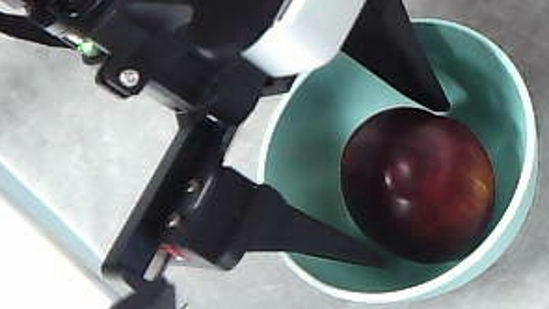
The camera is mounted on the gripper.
To pick up the plum, how wide is it across?
Answer:
0.060 m
